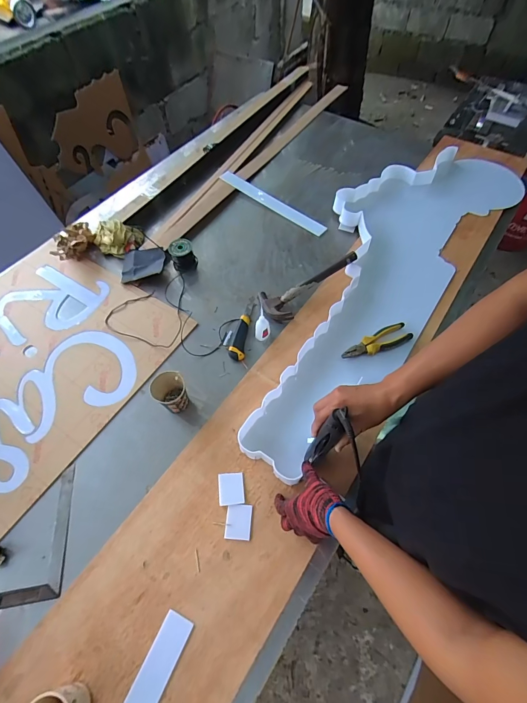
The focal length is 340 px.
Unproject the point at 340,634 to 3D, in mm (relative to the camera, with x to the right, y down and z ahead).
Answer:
(269, 981, 1185)

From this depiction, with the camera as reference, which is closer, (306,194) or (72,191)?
(306,194)

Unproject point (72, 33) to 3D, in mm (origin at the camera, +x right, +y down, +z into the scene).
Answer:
(-802, -1331, 1431)

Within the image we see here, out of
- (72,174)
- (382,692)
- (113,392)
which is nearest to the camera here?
(113,392)

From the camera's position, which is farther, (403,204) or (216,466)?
(403,204)

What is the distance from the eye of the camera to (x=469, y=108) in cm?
194.7

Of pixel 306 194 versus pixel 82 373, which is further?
pixel 306 194

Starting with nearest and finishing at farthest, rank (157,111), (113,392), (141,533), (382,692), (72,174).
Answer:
(141,533) < (113,392) < (382,692) < (72,174) < (157,111)

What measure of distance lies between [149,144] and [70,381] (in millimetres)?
1686

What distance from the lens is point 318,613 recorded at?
1212 millimetres

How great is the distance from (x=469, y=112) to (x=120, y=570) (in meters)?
2.63

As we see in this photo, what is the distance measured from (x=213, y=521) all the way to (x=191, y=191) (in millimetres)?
1127

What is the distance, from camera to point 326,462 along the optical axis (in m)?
0.74

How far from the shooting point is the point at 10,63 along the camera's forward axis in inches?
52.56

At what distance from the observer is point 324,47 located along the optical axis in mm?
2036

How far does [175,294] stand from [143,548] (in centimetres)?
64.1

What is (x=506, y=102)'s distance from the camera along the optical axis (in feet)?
5.81

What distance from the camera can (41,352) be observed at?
0.92 metres

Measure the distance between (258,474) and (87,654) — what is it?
0.41 metres

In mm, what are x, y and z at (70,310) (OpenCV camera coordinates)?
(-554, -117, 977)

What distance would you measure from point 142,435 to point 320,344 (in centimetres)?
48.8

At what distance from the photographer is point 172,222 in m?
1.09

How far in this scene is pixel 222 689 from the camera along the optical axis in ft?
1.82
